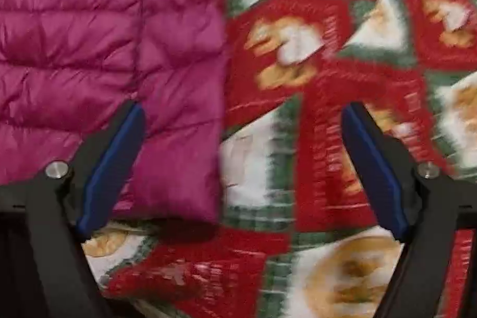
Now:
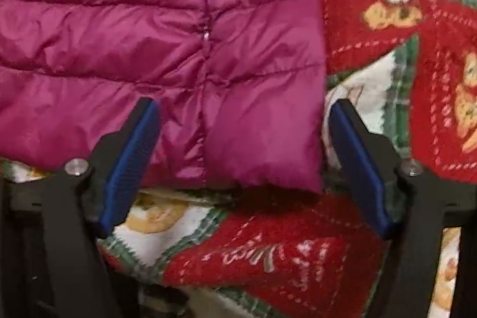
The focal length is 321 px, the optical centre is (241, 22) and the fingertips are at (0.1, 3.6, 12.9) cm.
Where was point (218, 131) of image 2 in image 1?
[141, 173]
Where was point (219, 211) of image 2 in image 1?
[152, 239]
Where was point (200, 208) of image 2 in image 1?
[136, 236]
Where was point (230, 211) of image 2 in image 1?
[159, 239]
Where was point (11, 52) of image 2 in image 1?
out of view
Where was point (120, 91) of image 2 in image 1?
[68, 139]
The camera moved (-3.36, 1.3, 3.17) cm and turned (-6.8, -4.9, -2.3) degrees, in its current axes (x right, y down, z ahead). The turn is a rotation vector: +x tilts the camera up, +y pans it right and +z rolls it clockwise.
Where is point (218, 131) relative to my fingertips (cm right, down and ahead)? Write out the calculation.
Same point in image 1: (141, 173)
Lens distortion: too large to triangulate
Estimated depth ≈ 13.5 cm
Right of the camera ≈ -1.0 cm
Down from the camera ≈ 4.8 cm
From the fingertips = (right, down, depth) - fingertips = (-1.0, 4.8, 13.5) - (0.1, 3.6, 12.9) = (-1.1, 1.2, 0.6) cm
Between the fingers? maybe
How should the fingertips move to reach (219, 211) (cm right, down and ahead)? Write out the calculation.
Same point in image 1: (152, 239)
Lens distortion: too large to triangulate
Estimated depth ≈ 14.4 cm
Right of the camera ≈ -1.1 cm
Down from the camera ≈ 9.7 cm
From the fingertips = (right, down, depth) - fingertips = (-1.1, 9.7, 14.4) - (0.1, 3.6, 12.9) = (-1.2, 6.1, 1.5) cm
Between the fingers? no
